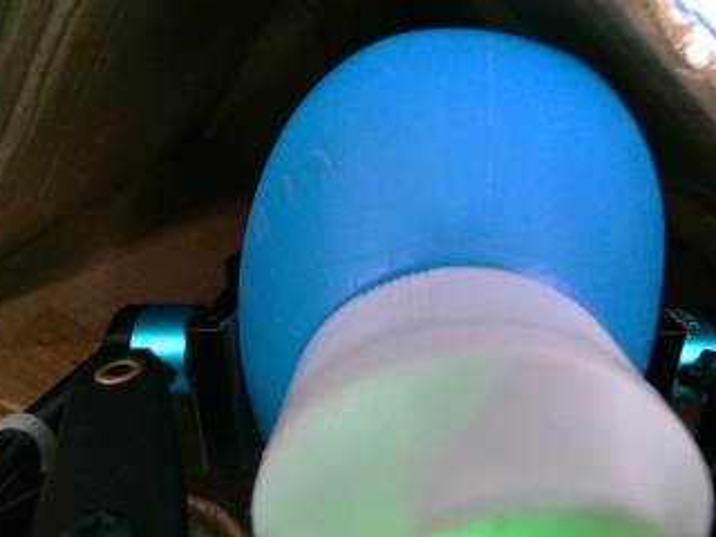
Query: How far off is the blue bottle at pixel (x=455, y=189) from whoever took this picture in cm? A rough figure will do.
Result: The blue bottle at pixel (x=455, y=189) sits about 7cm away.
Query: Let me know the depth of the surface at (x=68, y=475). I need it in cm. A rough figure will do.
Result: Looks like 7cm.
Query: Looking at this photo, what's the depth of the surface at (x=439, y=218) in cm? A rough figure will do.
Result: Roughly 7cm.
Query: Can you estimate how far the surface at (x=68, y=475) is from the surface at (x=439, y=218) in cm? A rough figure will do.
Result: Best guess: 6cm.
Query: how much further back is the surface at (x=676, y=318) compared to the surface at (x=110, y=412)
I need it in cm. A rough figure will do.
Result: That's about 3cm.
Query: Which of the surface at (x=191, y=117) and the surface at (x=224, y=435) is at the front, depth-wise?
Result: The surface at (x=224, y=435) is closer to the camera.
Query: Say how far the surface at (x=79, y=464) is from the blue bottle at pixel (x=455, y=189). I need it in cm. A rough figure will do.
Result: My estimate is 7cm.
